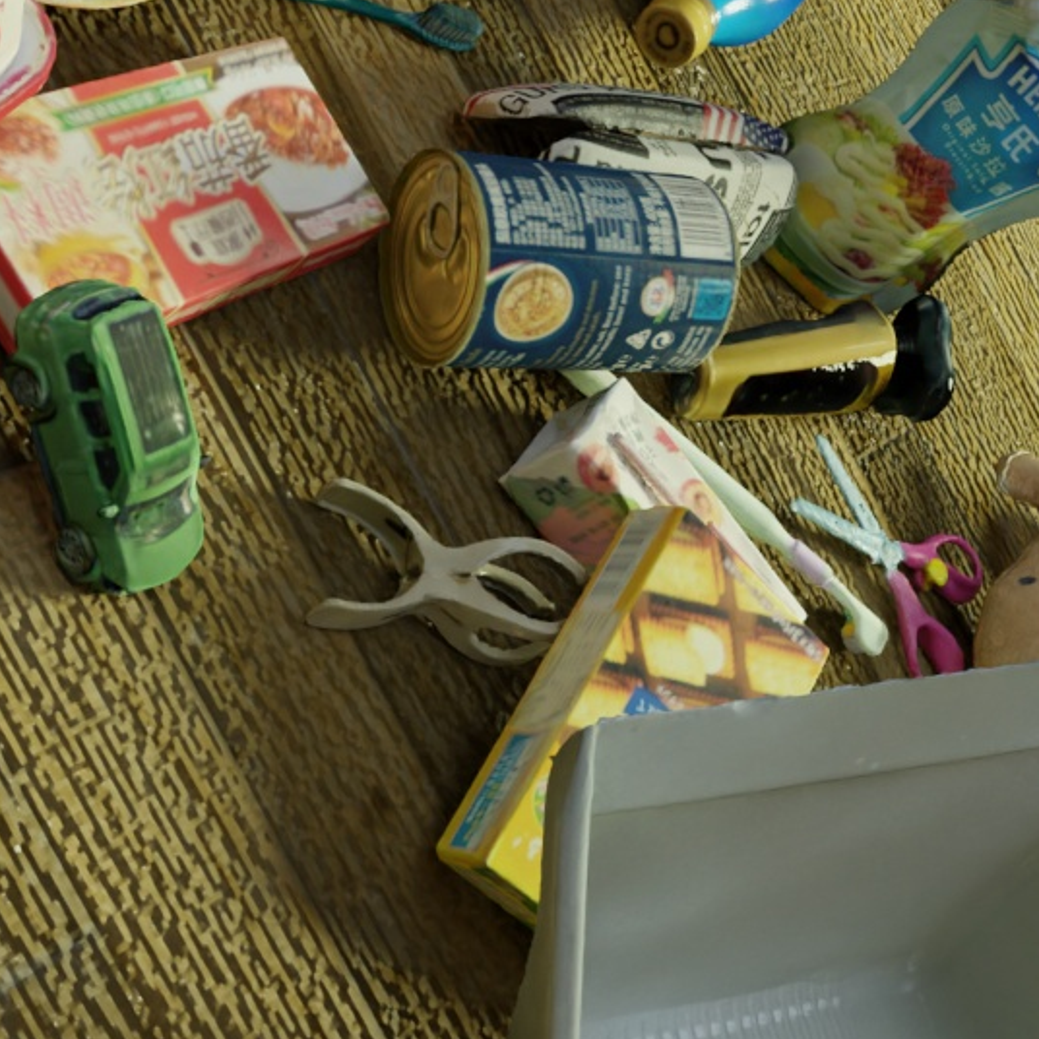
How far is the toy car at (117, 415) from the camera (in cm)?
50.4
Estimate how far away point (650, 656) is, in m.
0.58
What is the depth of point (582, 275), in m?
0.60
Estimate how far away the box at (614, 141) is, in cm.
73.5
